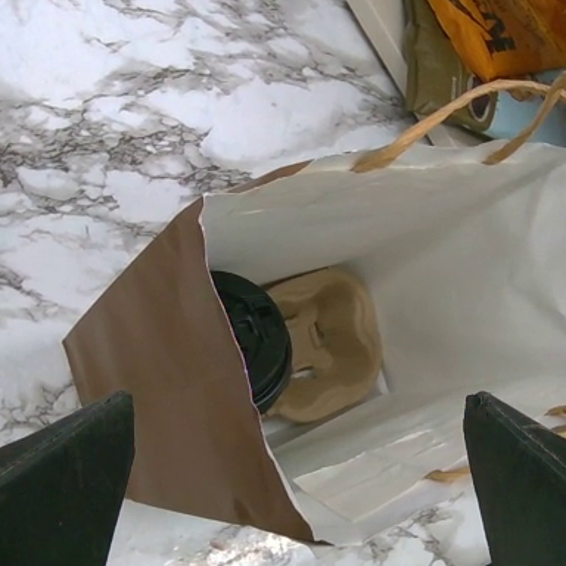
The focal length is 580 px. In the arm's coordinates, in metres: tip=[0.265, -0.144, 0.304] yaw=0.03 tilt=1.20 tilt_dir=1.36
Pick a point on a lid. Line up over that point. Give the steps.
Lid: pixel (255, 319)
Spot straight below the gripper: (238, 419)
Error right in the image ≈ 0.052 m
Error up in the image ≈ 0.065 m
Image right, in the arm's axes = (cos(yaw), sin(yaw)) = (cos(0.03), sin(0.03)) = (1.000, 0.030)
Image up, in the arm's axes = (-sin(yaw), cos(yaw)) = (-0.030, 1.000)
Move = error right × image right + error up × image up = 0.052 × (1.000, 0.030) + 0.065 × (-0.030, 1.000) = (0.050, 0.067) m
New position = tip + move = (0.265, -0.144) + (0.050, 0.067) = (0.315, -0.077) m
Length of the move = √(0.050² + 0.067²) = 0.084 m
Lined up already (within 0.02 m)? 0.084 ≥ 0.02, so no
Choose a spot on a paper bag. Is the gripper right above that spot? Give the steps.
Paper bag: pixel (488, 266)
Spot straight below the gripper: (238, 419)
Error right in the image ≈ 0.183 m
Error up in the image ≈ 0.108 m
Image right, in the arm's axes = (cos(yaw), sin(yaw)) = (cos(0.03), sin(0.03)) = (1.000, 0.030)
Image up, in the arm's axes = (-sin(yaw), cos(yaw)) = (-0.030, 1.000)
Move = error right × image right + error up × image up = 0.183 × (1.000, 0.030) + 0.108 × (-0.030, 1.000) = (0.180, 0.113) m
New position = tip + move = (0.265, -0.144) + (0.180, 0.113) = (0.445, -0.031) m
Length of the move = √(0.180² + 0.113²) = 0.213 m
Lined up (within 0.02 m)? 0.213 ≥ 0.02, so no
